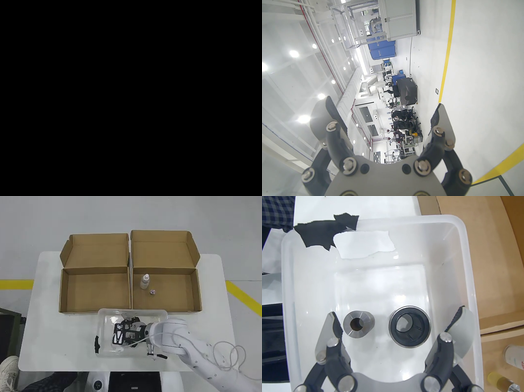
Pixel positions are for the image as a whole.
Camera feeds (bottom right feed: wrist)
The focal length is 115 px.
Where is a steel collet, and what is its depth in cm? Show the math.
Location: (358, 325)
Edge pixels: (348, 313), (367, 332)
Size in the image = sqrt((367 - 348)**2 + (332 - 313)**2) = 27 px
Real size ~ 3.6 cm
Depth = focal length * real size / size in the image = 115 * 3.6 / 27 = 15.3 cm
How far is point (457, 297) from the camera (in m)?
0.131
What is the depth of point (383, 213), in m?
0.219
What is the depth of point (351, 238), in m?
0.128
